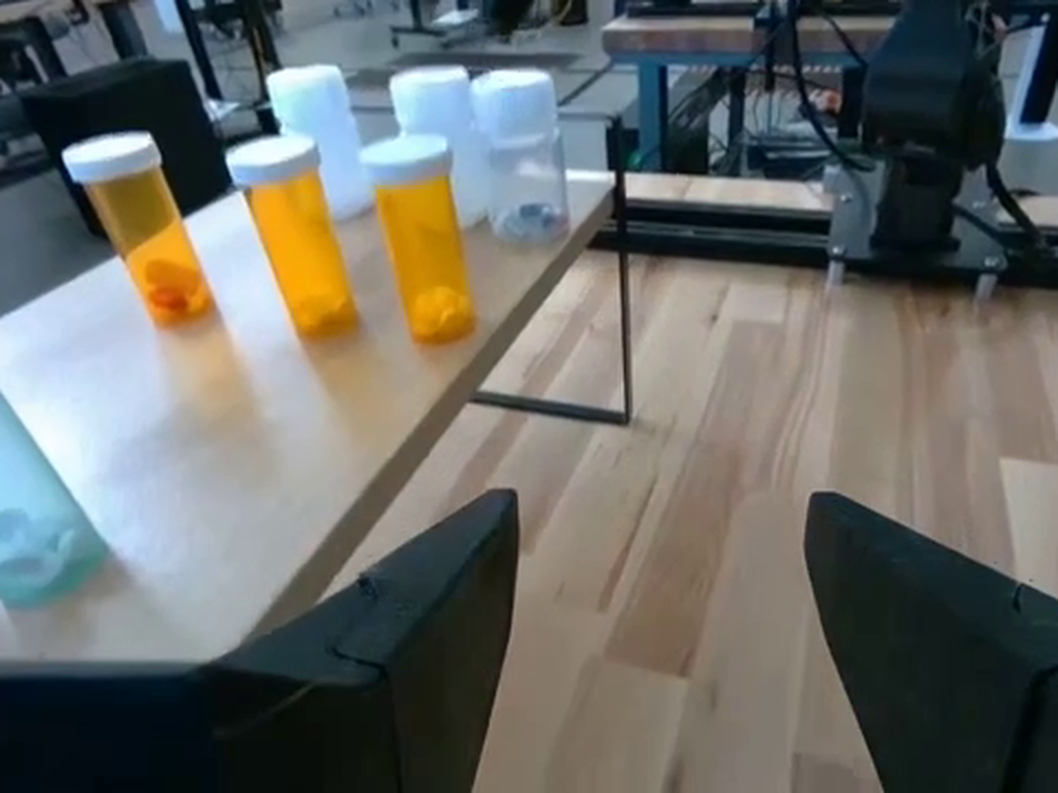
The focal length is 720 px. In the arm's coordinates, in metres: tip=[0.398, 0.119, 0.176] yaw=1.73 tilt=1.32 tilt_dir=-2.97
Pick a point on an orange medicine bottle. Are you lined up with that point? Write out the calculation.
Orange medicine bottle: pixel (113, 161)
Where the gripper would land if it went straight down: below the image
Gap right in the image ≈ -0.165 m
Gap up in the image ≈ 0.148 m
Image right, in the arm's axes = (cos(yaw), sin(yaw)) = (cos(1.73), sin(1.73)) = (-0.159, 0.987)
Image up, in the arm's axes = (-sin(yaw), cos(yaw)) = (-0.987, -0.159)
Move = gap right · image right + gap up · image up = -0.165 · (-0.159, 0.987) + 0.148 · (-0.987, -0.159) = (-0.120, -0.186) m
Target = tip + move = (0.398, 0.119) + (-0.120, -0.186) = (0.278, -0.067) m
Distance to move = √((-0.120)² + (-0.186)²) = 0.221 m
Lined up (within 0.02 m)? 0.221 ≥ 0.02, so no
